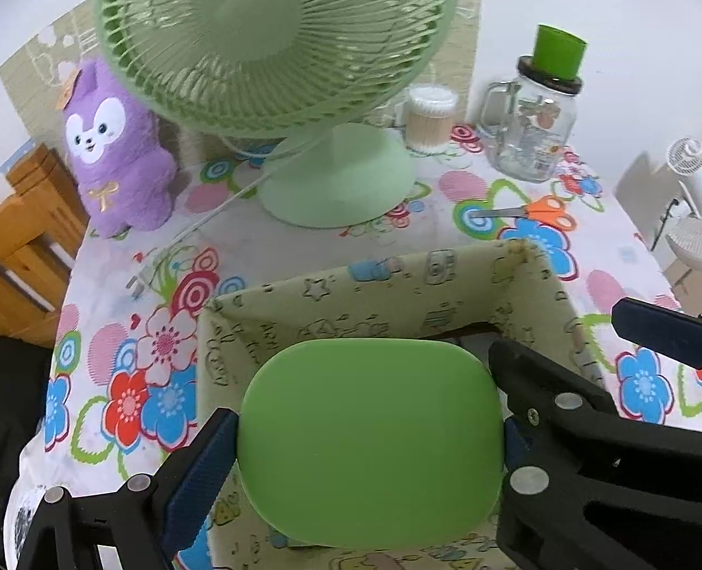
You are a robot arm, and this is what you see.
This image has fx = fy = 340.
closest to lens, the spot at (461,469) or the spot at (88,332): the spot at (461,469)
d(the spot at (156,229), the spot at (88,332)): 14.2 cm
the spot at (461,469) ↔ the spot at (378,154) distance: 33.1 cm
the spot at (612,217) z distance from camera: 32.7 cm
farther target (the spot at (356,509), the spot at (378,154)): the spot at (378,154)
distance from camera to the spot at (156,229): 35.3 cm
